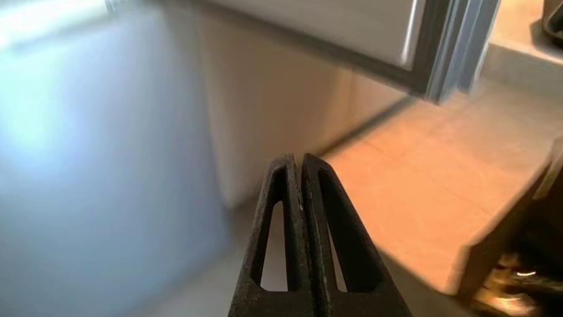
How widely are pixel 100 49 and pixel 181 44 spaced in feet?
0.545

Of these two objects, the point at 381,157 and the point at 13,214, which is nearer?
the point at 13,214

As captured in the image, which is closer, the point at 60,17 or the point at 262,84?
the point at 60,17

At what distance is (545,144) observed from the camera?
163.3 cm

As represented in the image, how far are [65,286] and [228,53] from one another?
67.2 centimetres

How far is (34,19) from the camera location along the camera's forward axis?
69.3cm

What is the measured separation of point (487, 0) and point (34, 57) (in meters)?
0.656

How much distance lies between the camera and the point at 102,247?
935mm

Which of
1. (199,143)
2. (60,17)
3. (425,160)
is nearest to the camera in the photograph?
(60,17)

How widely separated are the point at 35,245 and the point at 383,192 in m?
1.083

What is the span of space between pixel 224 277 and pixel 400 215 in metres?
0.615

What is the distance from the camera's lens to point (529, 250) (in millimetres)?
1124

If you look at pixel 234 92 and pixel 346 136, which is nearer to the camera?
pixel 234 92

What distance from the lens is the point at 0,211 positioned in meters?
0.735

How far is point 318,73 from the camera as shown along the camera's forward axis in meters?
1.302

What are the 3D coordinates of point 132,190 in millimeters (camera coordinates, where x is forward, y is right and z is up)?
(921, -340, -72)

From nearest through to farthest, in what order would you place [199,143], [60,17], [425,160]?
[60,17] < [199,143] < [425,160]

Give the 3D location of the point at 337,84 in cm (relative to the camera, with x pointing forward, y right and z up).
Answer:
(139.8, 18.1, 24.6)

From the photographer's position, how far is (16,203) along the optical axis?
750 millimetres

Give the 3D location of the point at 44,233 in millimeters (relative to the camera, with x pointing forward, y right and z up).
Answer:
(818, -489, -154)

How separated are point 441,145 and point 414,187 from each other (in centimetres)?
27.4

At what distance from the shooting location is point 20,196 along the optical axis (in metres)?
0.748

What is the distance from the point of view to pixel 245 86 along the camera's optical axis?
1.113 m
